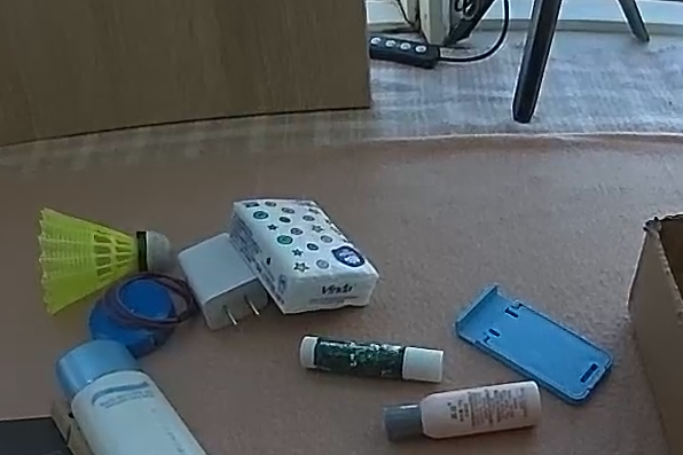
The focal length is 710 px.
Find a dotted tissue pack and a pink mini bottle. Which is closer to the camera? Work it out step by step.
Dotted tissue pack: at (304, 255), depth: about 35.8 cm
Pink mini bottle: at (462, 410), depth: about 31.7 cm
Depths: 31.7 < 35.8
Answer: pink mini bottle
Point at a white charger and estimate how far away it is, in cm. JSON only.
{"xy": [220, 276], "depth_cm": 37.6}
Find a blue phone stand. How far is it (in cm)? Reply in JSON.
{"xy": [533, 342], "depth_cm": 35.7}
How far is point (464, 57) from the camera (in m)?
0.572
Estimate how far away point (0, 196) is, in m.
0.490
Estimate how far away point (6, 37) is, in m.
0.479
